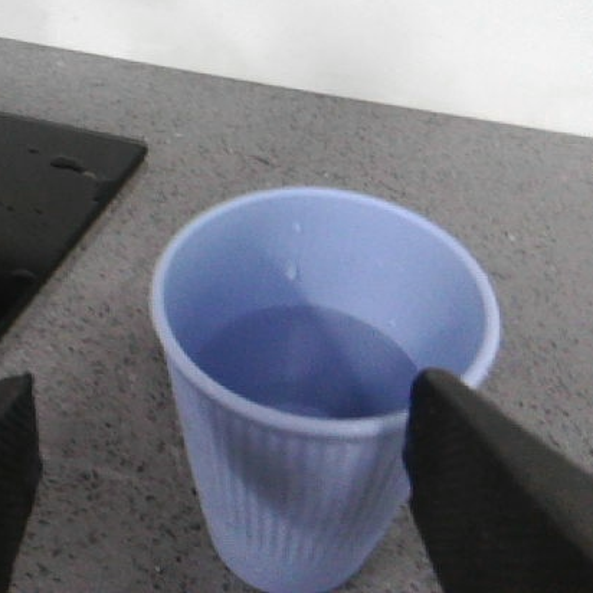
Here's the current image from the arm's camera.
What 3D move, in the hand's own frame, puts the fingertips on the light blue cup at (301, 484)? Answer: Roughly 1.6 cm to the right, 3.9 cm down and 3.1 cm forward.
